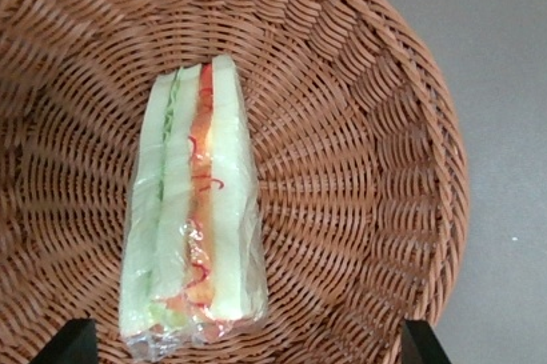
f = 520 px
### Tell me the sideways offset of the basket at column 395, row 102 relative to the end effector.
Right 6.9 centimeters.

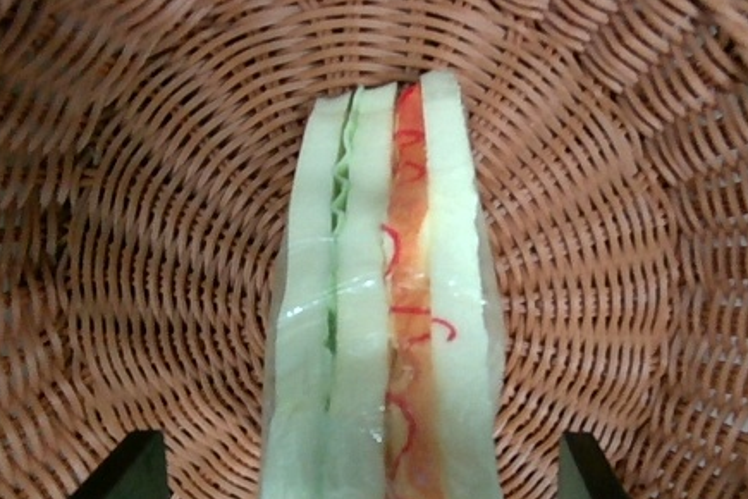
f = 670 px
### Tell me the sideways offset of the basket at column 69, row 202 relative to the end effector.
Left 10.7 centimeters.

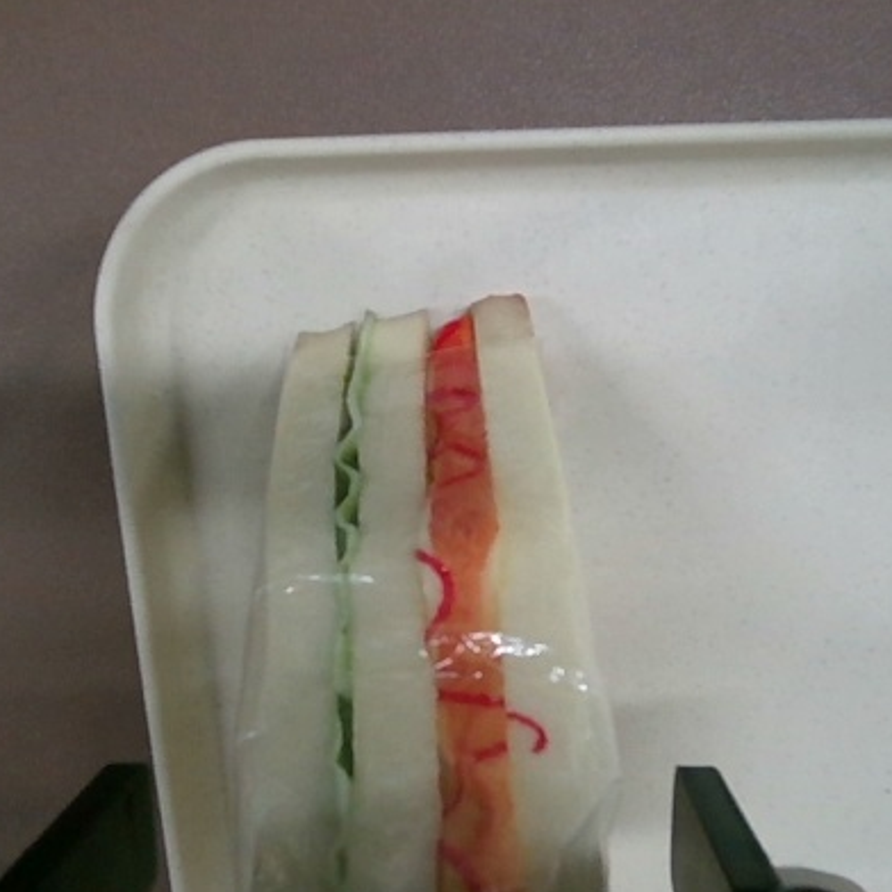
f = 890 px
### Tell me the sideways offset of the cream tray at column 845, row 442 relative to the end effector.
Right 8.8 centimeters.

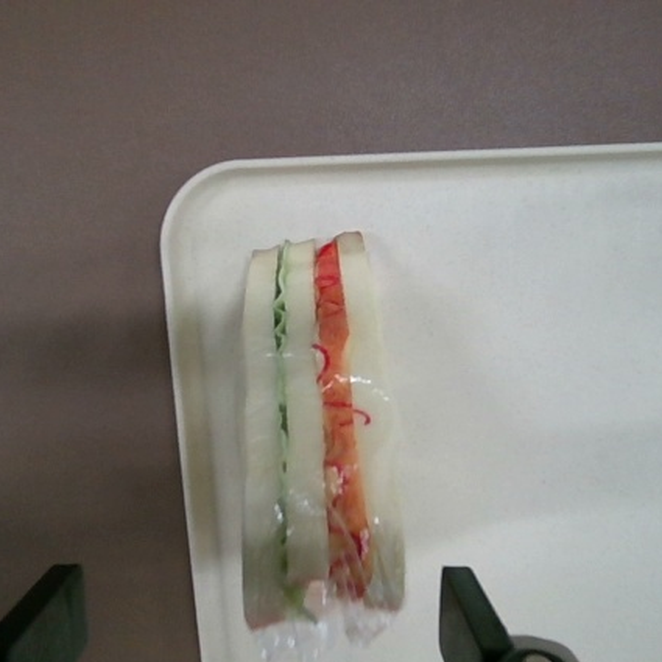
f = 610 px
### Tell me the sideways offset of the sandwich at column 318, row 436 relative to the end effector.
Right 1.4 centimeters.

